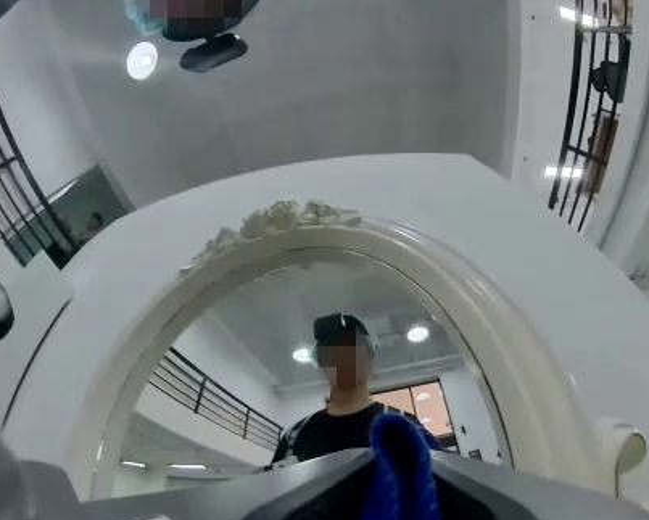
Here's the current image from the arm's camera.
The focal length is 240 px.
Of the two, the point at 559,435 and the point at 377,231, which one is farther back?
point at 377,231
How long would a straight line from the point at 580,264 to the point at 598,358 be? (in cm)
16.6
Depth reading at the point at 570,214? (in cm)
203.0
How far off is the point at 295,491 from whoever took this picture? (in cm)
5.5
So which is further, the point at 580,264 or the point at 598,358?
point at 580,264
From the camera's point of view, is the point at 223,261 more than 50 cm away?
no
